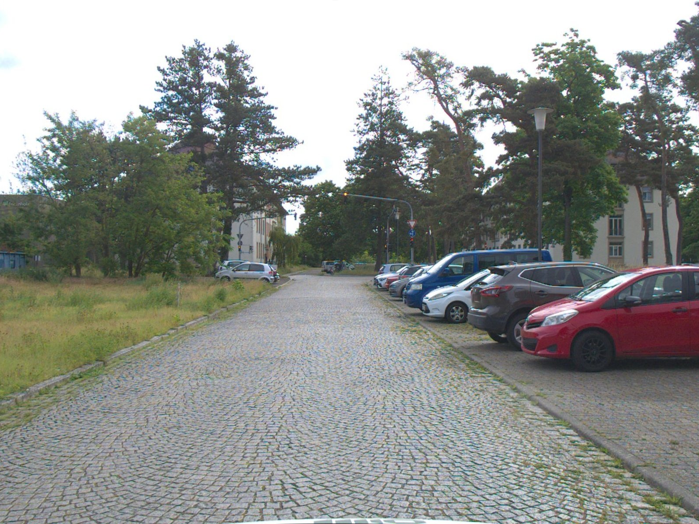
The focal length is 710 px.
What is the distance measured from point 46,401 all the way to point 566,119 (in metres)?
51.1

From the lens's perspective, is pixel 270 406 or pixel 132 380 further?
pixel 132 380

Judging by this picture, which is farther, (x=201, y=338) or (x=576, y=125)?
(x=576, y=125)

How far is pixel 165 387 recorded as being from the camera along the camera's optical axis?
8.99m

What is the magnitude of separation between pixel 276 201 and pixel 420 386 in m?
56.0

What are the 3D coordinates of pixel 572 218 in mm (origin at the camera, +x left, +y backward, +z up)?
(-17454, -55757, 3287)

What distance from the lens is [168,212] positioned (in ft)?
150

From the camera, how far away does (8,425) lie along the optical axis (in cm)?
704

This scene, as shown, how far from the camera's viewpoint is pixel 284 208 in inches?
2659

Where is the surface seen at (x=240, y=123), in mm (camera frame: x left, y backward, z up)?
(10049, -64663, 12116)

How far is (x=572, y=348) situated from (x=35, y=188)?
39067mm

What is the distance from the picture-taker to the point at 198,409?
7630 millimetres

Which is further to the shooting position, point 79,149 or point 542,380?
point 79,149

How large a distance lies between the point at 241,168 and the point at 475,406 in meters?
58.4

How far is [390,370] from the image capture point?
34.1 ft

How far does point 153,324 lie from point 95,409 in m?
8.81

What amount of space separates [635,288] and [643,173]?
72156 mm

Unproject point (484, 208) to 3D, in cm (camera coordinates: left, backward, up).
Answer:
(-863, -4532, 326)

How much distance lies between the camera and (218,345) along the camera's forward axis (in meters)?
13.8

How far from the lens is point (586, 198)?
5499cm

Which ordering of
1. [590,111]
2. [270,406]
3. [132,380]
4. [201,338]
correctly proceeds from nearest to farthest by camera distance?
1. [270,406]
2. [132,380]
3. [201,338]
4. [590,111]

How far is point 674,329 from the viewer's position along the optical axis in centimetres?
1056

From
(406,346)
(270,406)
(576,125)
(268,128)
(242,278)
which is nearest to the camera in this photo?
(270,406)
